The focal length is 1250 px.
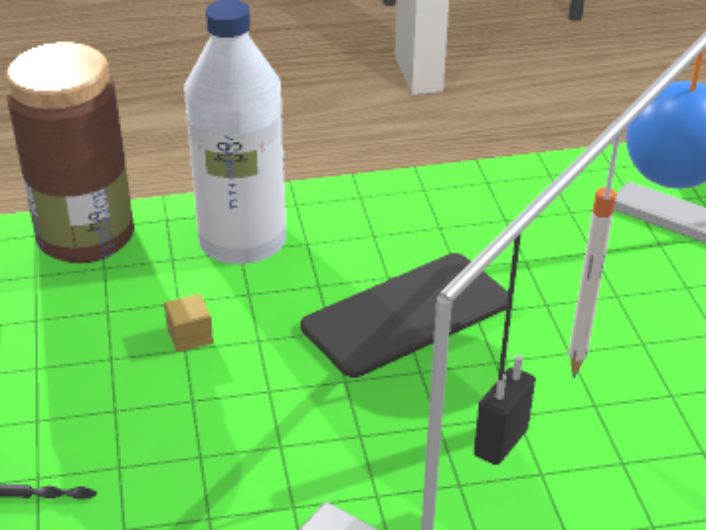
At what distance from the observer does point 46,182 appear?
35.77 inches

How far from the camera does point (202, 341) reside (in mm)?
881

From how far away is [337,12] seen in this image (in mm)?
2644

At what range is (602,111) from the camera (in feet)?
7.669

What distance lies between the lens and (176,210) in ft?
3.330

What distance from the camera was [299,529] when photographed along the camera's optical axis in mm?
742

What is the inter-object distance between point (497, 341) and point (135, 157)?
4.725ft

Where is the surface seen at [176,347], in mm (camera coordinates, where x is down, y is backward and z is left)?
(58, -875, 124)

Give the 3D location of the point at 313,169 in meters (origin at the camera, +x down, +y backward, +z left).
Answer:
(-0.166, -2.194, 0.070)

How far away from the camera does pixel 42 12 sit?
265.6cm

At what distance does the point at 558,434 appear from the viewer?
32.32 inches

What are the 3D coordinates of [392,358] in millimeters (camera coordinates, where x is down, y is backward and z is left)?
(65, -870, -27)

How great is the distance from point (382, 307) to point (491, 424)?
217mm

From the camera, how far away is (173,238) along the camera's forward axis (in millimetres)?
986
